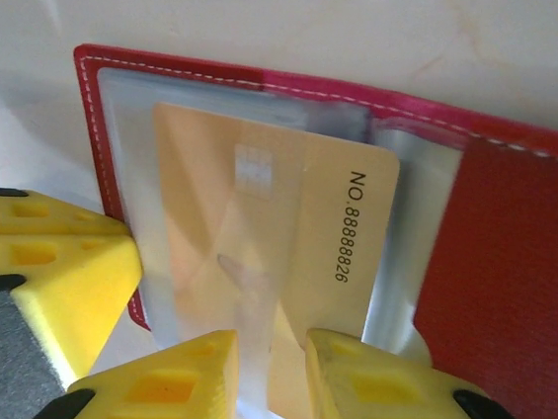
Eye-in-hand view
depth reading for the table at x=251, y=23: 7.9 centimetres
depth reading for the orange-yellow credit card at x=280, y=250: 9.1 centimetres
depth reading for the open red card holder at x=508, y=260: 6.6 centimetres
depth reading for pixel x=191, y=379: 6.9 centimetres
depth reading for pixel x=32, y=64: 12.8 centimetres
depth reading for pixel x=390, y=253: 8.0 centimetres
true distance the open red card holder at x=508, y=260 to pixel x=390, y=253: 2.1 centimetres
